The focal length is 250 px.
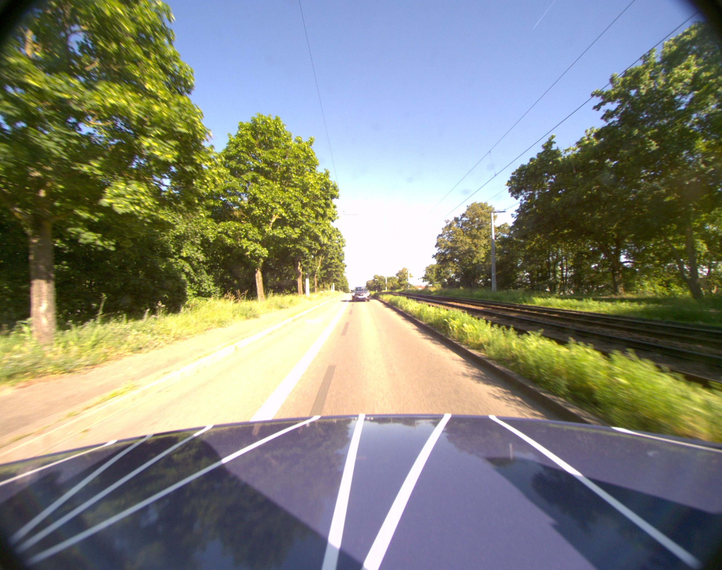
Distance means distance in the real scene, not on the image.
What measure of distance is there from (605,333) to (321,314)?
1279 centimetres

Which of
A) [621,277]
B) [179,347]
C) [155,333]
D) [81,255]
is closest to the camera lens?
[179,347]

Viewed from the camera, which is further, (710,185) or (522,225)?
(522,225)

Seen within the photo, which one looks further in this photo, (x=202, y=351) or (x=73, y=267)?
(x=73, y=267)

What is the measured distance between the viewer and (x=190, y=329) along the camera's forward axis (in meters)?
8.40

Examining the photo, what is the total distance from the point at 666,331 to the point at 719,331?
94 centimetres

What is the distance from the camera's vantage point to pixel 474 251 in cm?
3516

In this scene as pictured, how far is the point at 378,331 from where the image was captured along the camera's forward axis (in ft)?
29.4

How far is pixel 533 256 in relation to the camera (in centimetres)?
3388

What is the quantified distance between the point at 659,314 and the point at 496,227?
31.7 m

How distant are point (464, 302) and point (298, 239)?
12.8m

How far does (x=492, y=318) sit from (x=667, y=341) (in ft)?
17.4

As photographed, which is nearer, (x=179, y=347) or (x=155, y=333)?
(x=179, y=347)

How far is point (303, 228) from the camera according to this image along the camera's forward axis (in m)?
15.5

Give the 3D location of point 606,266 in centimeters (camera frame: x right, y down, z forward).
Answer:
(3619, -312, 3761)

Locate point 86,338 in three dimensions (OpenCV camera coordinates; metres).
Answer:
(-6.36, 1.17, 5.84)

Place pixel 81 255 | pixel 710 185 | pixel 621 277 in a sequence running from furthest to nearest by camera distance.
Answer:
pixel 621 277, pixel 710 185, pixel 81 255

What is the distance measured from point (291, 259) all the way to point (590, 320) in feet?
96.2

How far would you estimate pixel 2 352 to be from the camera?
473 centimetres

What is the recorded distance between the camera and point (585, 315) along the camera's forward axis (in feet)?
36.2

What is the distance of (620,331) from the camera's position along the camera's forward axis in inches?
292

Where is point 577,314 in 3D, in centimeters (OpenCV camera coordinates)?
(963, 120, 1135)

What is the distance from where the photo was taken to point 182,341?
7.26m
